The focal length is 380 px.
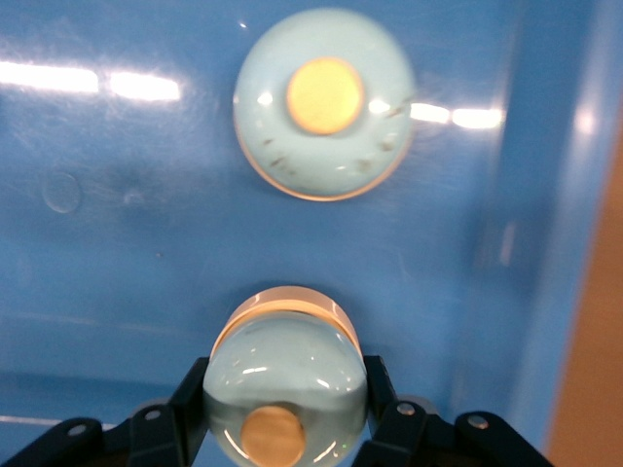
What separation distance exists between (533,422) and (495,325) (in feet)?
0.117

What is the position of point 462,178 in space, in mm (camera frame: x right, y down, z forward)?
(58, -22, 147)

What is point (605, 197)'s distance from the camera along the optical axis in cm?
15.0

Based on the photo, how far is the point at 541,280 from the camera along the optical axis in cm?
12.6

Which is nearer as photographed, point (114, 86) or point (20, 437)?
point (114, 86)

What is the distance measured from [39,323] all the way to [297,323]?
12.3 cm

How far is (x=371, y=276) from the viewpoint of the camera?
157mm

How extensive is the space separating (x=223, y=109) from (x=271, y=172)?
0.042 meters

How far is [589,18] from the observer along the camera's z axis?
0.369ft

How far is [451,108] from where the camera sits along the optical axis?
142 mm

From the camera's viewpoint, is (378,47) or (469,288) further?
(469,288)

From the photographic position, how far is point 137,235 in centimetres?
15.6

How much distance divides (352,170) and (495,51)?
77 mm

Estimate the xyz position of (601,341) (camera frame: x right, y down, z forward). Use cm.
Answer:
(12.5, 4.7, 16.2)

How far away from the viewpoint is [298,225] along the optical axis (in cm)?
15.3

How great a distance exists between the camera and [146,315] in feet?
0.537

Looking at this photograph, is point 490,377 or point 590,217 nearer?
point 590,217

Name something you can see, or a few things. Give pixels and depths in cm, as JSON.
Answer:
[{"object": "pale-blue bell", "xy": [287, 360], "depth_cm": 11.9}]
